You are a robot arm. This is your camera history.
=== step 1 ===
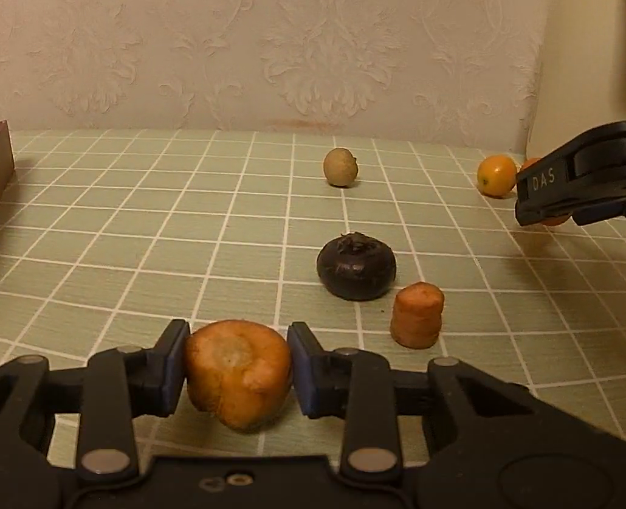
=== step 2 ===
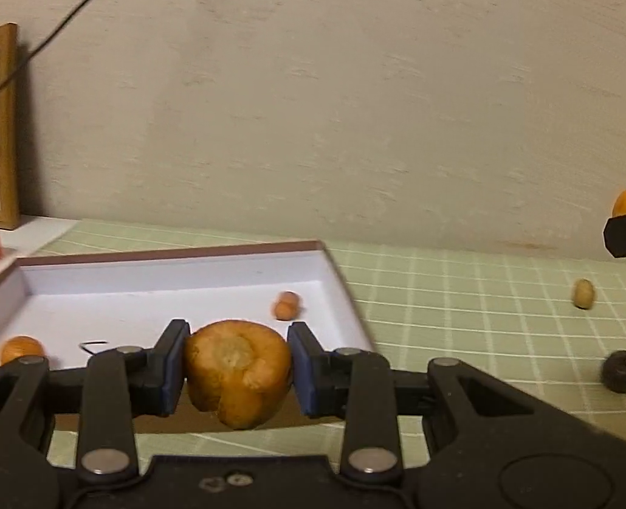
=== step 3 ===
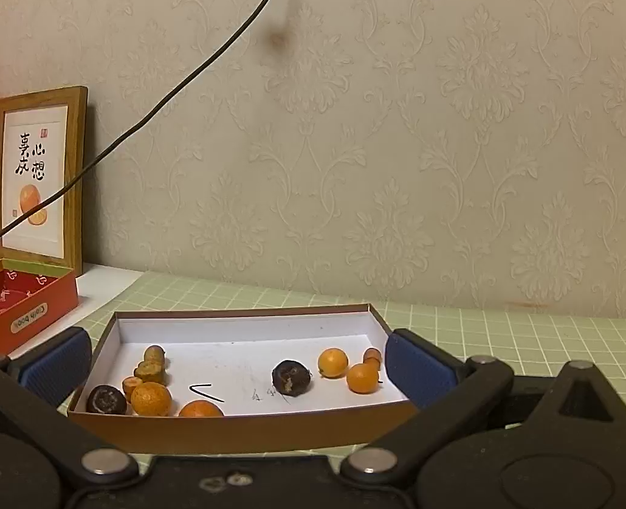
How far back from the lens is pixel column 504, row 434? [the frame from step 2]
About 6.9cm
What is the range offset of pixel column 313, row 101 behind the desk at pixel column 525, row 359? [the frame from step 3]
About 12.0cm
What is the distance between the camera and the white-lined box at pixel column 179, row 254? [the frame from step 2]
About 43.8cm
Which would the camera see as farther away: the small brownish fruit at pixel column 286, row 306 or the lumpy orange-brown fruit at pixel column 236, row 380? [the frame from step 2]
The small brownish fruit
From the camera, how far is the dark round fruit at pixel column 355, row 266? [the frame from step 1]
About 21.1cm
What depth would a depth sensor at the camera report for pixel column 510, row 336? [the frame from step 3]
About 58.5cm
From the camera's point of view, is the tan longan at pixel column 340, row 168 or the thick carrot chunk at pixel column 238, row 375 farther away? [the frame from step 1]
The tan longan
